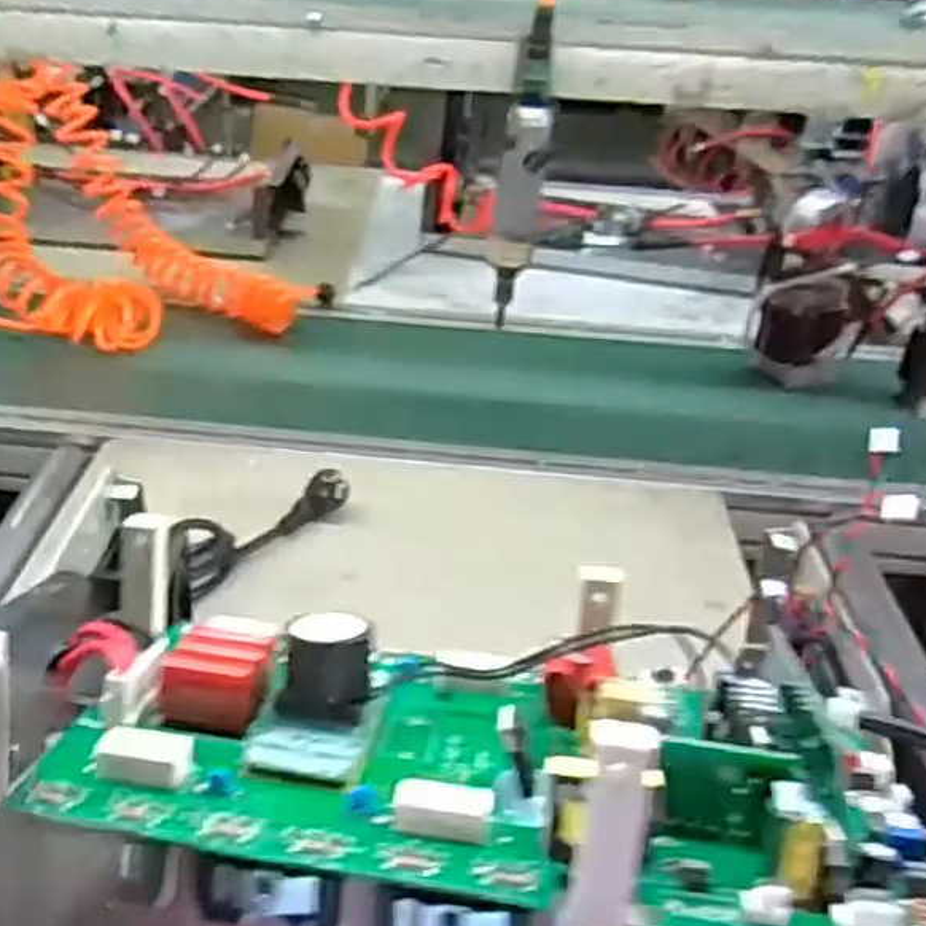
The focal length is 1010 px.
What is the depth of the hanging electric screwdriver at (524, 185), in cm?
87.2
